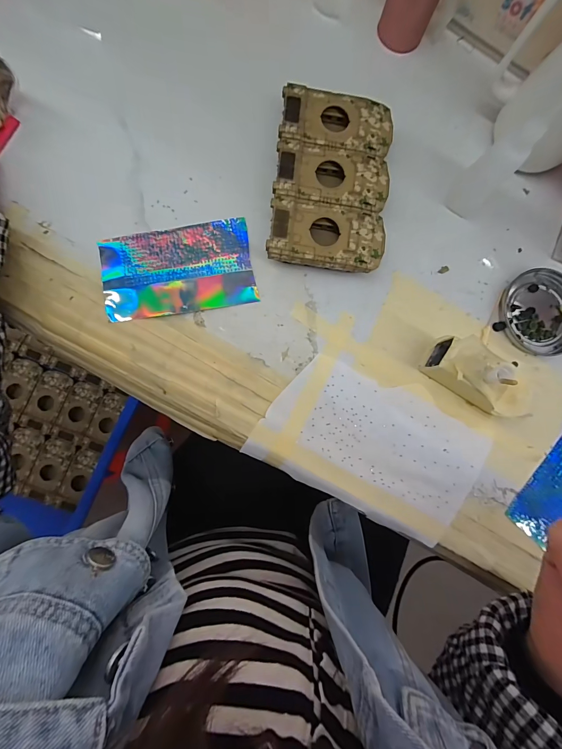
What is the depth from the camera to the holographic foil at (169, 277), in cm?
27.1
